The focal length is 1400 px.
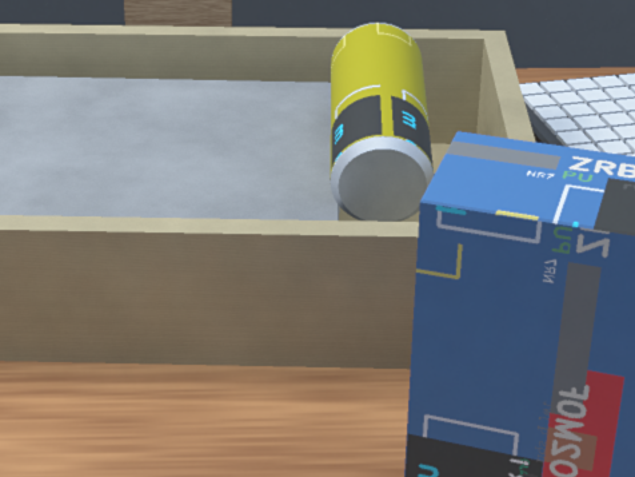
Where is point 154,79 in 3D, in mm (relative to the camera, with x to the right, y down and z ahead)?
(-101, -98, 863)

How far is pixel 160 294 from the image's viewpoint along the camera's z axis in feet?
2.20

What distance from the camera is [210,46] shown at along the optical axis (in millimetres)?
871

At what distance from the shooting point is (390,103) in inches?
28.80

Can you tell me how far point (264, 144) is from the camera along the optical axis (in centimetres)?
78.6

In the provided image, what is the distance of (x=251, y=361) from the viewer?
69.0 centimetres

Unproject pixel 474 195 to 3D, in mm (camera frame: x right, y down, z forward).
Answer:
(56, -15, 503)

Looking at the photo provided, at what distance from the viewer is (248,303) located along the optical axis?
674 millimetres

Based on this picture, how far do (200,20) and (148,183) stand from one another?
1223 millimetres

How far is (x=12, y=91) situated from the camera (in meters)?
0.84

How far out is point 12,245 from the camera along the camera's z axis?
659mm

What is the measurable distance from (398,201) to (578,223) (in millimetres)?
239

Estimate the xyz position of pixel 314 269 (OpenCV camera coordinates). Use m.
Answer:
(-0.002, 0.015, 0.664)

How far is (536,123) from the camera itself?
2.971 feet
